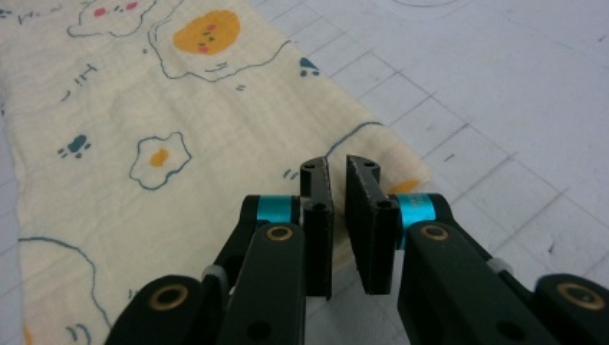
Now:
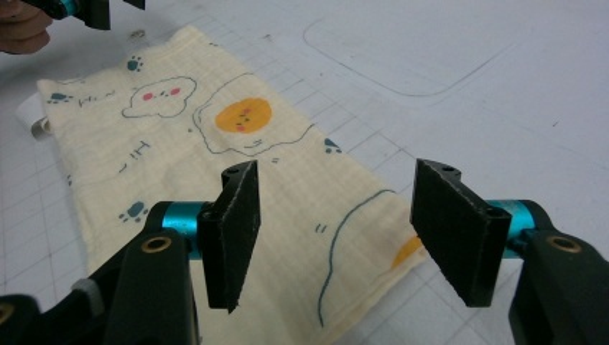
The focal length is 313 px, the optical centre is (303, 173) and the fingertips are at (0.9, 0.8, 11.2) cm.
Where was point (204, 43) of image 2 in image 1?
out of view
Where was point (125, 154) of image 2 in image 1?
[69, 79]
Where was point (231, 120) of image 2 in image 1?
[193, 39]
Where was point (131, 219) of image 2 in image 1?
[71, 154]
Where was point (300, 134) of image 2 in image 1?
[272, 53]
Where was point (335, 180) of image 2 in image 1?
[309, 111]
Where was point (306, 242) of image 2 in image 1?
[271, 187]
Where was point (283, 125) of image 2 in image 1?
[253, 43]
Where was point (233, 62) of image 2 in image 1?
out of view
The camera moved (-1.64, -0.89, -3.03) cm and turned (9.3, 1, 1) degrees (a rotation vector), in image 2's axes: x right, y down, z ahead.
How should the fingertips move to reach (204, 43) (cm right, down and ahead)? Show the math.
Same point in image 1: out of view, so can't triangulate
Depth by eye ≈ 27.1 cm
Right of the camera = (x - centre x) · depth / focal length = (204 - 303) · 27.1 / 313 = -8.6 cm
Down from the camera = (y - centre y) · depth / focal length = (43 - 173) · 27.1 / 313 = -11.3 cm
From the fingertips = (right, down, depth) - fingertips = (-8.6, -11.3, 27.1) - (0.9, 0.8, 11.2) = (-9.5, -12.1, 15.9) cm
Would the fingertips close on that exact spot? no
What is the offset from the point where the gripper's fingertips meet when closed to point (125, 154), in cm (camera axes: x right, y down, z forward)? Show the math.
Same point in image 1: (69, 79)
Lens distortion: small
Corrected for the turn = (69, 79) rotated by (-9.3, -1, -1) degrees = (67, 135)
Disparity in x = 67 - 125 = -58 px
Pixels from centre = 67 - 303 = -236 px
Depth = (focal length · move right - pixels from centre · move ahead) / disparity = (313 · (-1.64) - (-236) · (-3.03)) / (-58) = (-513.32 - 715.08) / (-58) = -1228.4 / (-58) = 21.2 cm
Right of the camera = (x - centre x) · depth / focal length = (125 - 303) · 21.2 / 313 = -12.1 cm
Down from the camera = (y - centre y) · depth / focal length = (154 - 173) · 21.2 / 313 = -1.3 cm
From the fingertips = (right, down, depth) - fingertips = (-12.1, -1.3, 21.2) - (0.9, 0.8, 11.2) = (-13.0, -2.1, 10.0) cm
Would the fingertips close on that exact spot? no
